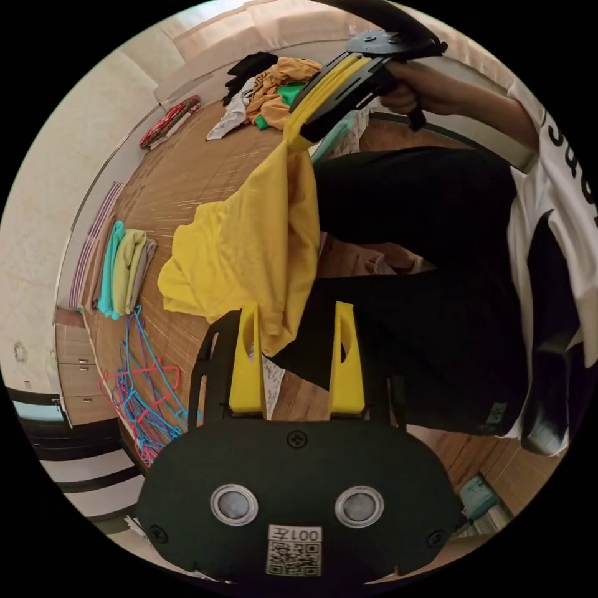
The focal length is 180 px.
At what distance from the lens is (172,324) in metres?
0.323

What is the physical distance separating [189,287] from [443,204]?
421mm

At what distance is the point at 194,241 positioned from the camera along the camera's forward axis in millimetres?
307

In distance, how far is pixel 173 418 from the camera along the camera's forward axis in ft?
0.954

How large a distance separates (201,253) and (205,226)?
62 millimetres

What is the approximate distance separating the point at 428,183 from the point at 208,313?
368mm

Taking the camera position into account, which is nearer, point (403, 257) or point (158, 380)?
point (158, 380)

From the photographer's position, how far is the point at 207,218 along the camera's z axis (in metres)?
0.304

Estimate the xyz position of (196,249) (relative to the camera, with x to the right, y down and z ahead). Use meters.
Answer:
(-0.207, -0.106, 0.301)

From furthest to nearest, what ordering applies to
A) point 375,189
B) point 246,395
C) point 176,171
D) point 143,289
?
point 176,171 > point 143,289 > point 375,189 > point 246,395

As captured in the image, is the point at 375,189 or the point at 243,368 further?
the point at 375,189

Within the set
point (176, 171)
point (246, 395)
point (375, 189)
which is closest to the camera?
point (246, 395)

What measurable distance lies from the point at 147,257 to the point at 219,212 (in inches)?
11.52

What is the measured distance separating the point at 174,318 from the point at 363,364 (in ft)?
1.278

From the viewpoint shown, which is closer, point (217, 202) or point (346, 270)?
point (217, 202)

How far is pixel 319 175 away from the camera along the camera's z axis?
0.243 meters

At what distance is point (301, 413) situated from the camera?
0.760 metres

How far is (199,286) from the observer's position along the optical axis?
0.281 metres

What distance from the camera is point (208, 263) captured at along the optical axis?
284mm

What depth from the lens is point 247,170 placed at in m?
0.335

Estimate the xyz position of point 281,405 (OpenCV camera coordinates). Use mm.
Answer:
(-101, 501, 779)

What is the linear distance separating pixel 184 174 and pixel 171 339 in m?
0.582

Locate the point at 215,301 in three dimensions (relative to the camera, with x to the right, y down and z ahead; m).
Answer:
(-0.139, -0.002, 0.265)
